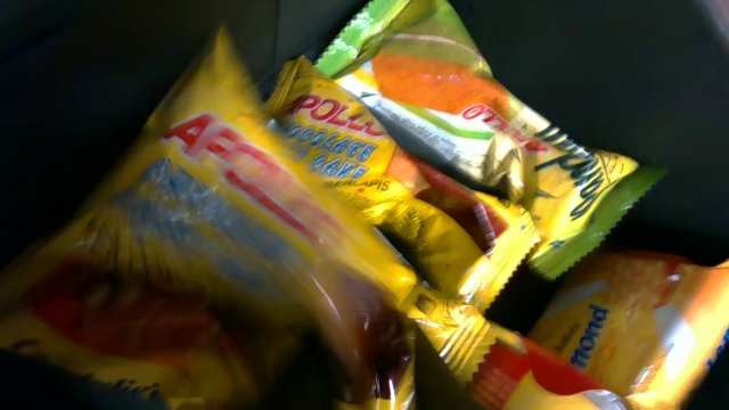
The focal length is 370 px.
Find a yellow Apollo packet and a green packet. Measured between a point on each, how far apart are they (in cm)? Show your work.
Yellow Apollo packet: at (467, 234), depth ≈ 11.2 cm
Green packet: at (403, 58), depth ≈ 12.8 cm
Offset across the image ≈ 6.2 cm
Depth offset = 12.8 - 11.2 = 1.6 cm
Straight-line distance = √(offset across the image² + depth offset²) = √(6.2² + 1.6²) = 6.4 cm
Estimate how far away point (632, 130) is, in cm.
13.4
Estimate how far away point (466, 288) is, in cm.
10.5
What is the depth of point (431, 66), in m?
0.126
